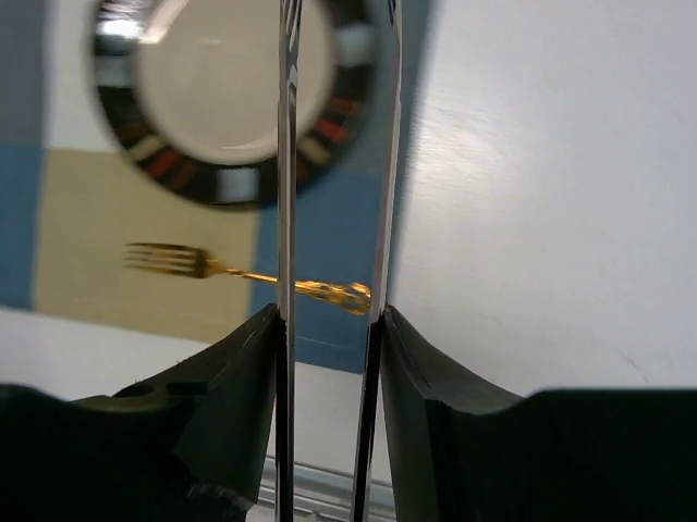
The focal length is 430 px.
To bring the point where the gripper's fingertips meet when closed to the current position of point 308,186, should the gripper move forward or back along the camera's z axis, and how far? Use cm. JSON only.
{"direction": "forward", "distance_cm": 18.7}

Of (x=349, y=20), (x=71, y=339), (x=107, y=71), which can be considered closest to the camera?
(x=349, y=20)

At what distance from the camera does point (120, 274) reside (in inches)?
14.39

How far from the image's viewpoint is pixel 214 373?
8.6 centimetres

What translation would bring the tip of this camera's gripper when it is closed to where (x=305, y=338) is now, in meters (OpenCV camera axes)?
(-0.029, 0.042, 0.203)

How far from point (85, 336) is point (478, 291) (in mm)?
344

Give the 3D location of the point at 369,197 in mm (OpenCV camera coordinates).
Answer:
(16, -55, 333)

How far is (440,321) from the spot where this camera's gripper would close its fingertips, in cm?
20.7

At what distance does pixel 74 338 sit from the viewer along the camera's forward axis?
381 millimetres

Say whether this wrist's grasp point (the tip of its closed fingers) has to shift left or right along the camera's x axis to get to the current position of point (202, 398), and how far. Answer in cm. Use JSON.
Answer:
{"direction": "left", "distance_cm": 1.8}

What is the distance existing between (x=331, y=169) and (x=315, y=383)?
0.577 ft

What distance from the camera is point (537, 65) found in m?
0.31

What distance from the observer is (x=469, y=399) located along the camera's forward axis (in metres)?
0.07

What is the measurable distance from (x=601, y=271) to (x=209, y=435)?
0.33 meters

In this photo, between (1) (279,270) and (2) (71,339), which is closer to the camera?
(1) (279,270)

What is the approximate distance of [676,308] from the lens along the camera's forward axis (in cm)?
31.4

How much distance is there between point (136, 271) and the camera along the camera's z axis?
1.192 ft

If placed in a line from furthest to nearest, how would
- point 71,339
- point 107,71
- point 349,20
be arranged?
point 71,339 → point 107,71 → point 349,20

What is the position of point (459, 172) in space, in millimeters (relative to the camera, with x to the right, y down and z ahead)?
(84, -73, 324)

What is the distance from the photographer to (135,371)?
14.85 inches

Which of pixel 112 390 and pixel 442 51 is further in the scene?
pixel 112 390

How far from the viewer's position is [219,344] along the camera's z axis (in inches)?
4.12

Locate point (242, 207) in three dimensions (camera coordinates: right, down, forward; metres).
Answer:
(-0.086, -0.049, 0.346)

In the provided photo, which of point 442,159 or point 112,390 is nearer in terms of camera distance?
point 442,159

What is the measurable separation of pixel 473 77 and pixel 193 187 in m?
0.23

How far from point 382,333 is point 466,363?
233mm

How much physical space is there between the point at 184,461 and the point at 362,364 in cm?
29.5
